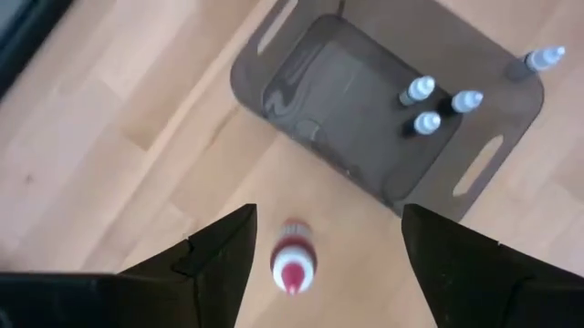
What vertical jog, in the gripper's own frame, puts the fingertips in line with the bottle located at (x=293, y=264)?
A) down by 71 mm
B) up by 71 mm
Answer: A
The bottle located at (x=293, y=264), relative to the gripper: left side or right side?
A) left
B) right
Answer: A
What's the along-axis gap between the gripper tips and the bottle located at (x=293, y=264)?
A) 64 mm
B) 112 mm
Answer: A
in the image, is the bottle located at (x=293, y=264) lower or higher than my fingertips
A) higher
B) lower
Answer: B
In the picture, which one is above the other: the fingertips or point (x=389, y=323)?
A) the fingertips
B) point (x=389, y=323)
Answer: A
